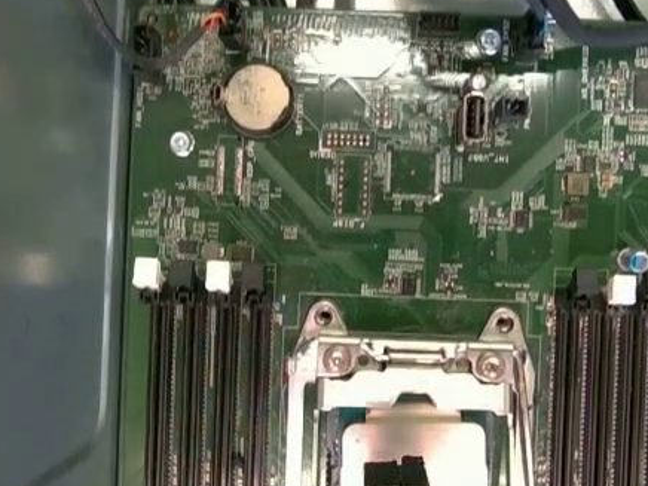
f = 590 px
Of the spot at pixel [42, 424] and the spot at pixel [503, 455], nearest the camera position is the spot at pixel [42, 424].
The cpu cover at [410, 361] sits 17.5 centimeters from the camera.
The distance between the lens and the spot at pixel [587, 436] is 17.4 centimeters.
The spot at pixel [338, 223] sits 18.4 centimeters from the camera.
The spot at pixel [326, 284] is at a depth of 18.3 centimeters.
